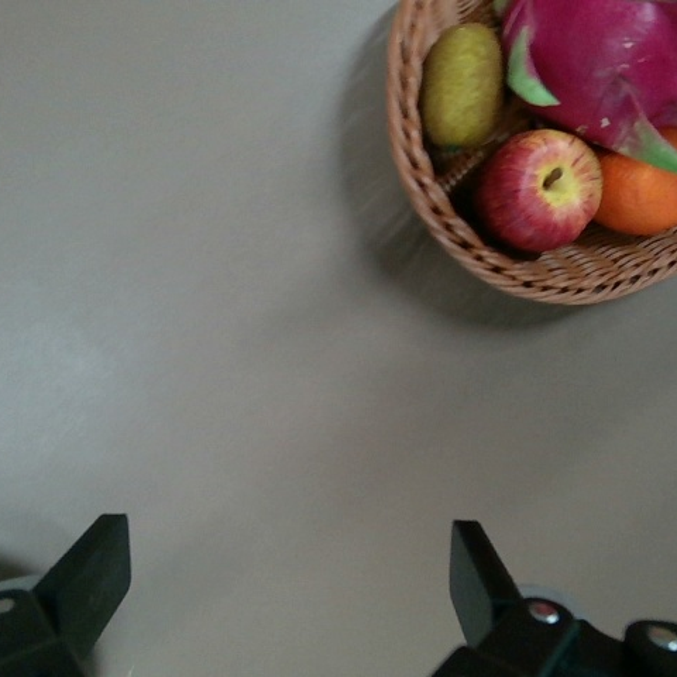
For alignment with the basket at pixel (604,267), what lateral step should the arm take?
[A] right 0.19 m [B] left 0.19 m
[A] right 0.19 m

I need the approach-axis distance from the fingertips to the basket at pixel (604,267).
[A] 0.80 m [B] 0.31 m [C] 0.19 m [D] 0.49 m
[C] 0.19 m

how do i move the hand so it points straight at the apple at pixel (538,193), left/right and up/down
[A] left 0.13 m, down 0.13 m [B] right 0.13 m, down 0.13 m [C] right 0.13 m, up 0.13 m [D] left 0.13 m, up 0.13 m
[C] right 0.13 m, up 0.13 m

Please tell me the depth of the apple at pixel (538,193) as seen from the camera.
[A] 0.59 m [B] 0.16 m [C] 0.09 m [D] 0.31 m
[D] 0.31 m

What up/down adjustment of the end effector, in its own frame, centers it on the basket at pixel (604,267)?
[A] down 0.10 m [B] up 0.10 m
[B] up 0.10 m

